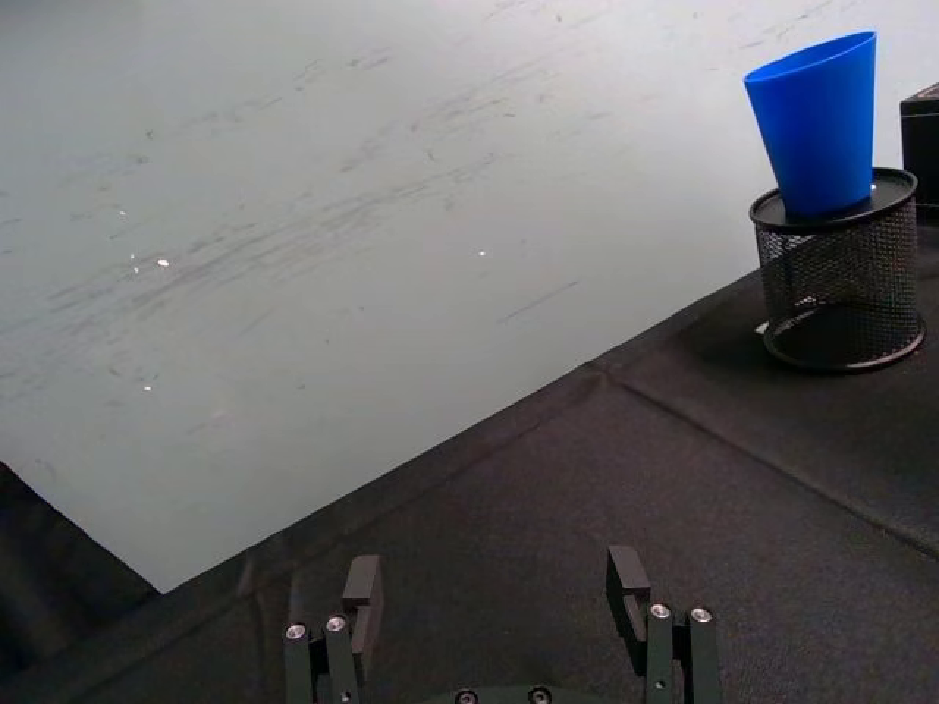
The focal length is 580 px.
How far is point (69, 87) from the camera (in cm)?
53.4
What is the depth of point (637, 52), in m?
0.685
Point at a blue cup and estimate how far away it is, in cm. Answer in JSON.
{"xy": [823, 118], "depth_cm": 29.9}
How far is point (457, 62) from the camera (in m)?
0.627
